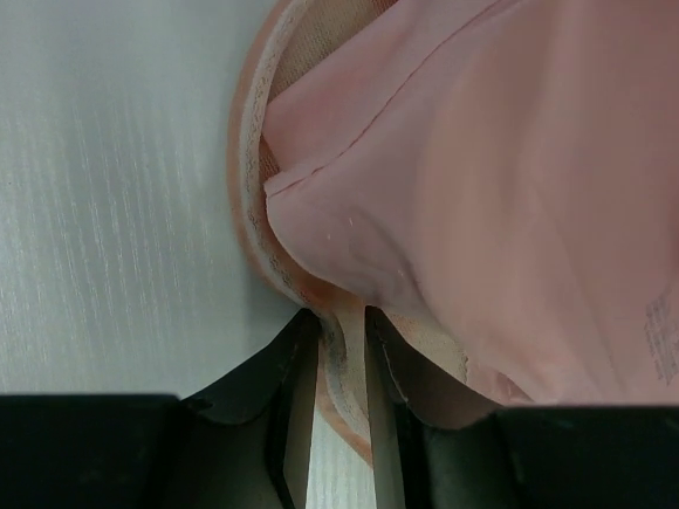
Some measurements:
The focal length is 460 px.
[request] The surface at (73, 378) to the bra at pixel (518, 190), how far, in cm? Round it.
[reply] 14 cm
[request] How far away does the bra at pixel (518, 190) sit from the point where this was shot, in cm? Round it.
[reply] 13 cm
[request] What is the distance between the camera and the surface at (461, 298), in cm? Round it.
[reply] 13 cm
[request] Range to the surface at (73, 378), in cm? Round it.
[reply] 13 cm
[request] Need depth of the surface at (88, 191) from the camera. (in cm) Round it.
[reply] 12 cm
